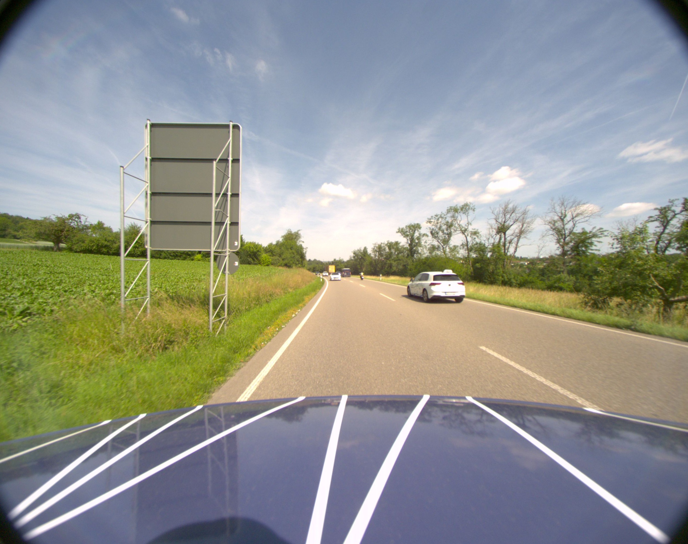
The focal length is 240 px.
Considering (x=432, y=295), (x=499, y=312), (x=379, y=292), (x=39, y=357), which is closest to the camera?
(x=39, y=357)

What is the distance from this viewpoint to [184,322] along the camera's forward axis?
5746 millimetres

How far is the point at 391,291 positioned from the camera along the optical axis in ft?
60.8

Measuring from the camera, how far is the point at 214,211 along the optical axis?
6255mm

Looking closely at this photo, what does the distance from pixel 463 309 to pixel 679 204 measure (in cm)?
5379

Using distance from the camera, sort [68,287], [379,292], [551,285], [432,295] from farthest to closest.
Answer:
[551,285] → [379,292] → [68,287] → [432,295]

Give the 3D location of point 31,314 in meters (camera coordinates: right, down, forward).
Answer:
(-8.11, 1.01, 6.23)

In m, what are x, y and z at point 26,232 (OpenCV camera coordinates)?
(-53.79, -7.10, 40.72)

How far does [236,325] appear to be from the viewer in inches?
292

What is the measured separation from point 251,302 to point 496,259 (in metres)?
49.7

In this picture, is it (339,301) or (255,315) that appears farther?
(339,301)

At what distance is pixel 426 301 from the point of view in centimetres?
1112

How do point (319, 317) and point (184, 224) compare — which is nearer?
point (184, 224)

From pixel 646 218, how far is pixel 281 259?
6785 centimetres

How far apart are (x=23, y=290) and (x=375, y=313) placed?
1385 centimetres

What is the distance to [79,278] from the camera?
15.3 meters

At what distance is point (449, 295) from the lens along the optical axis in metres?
9.17

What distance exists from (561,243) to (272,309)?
4852cm

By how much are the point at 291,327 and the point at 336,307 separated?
390cm

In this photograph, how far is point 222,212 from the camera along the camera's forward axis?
20.4 ft

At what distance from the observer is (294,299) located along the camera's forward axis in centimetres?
1266

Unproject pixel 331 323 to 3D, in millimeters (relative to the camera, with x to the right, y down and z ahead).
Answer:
(-470, 1588, 7931)

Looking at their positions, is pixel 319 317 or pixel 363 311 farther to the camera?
pixel 363 311
